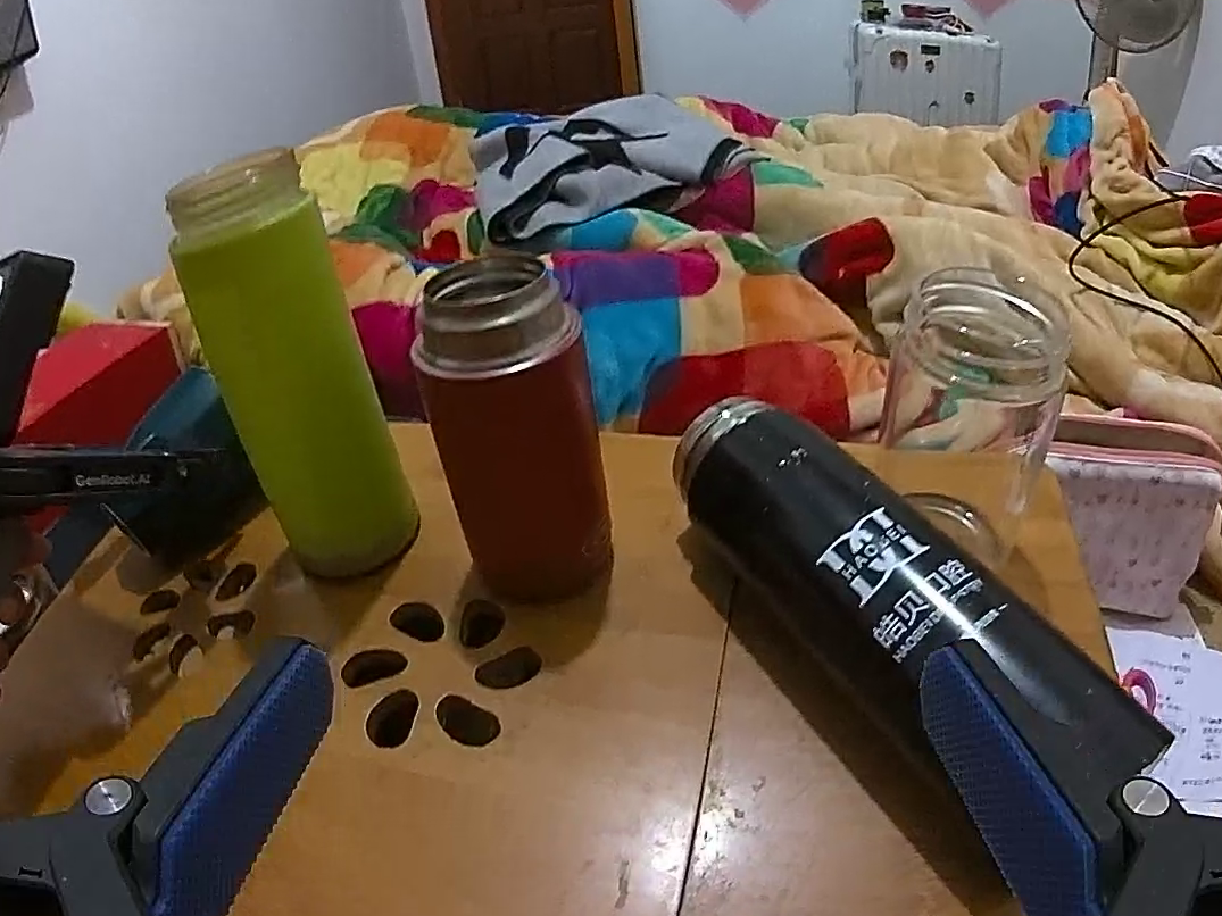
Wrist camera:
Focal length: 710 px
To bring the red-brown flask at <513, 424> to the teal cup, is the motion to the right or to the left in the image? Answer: left
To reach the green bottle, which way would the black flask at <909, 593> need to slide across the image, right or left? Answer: left
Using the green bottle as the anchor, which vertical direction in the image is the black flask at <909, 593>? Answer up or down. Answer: down
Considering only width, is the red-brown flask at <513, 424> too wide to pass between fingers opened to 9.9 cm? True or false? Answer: false
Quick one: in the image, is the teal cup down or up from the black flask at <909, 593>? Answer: up
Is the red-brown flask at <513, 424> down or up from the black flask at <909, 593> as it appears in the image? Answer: up
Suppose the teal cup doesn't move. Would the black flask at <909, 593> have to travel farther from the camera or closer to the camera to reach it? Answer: farther
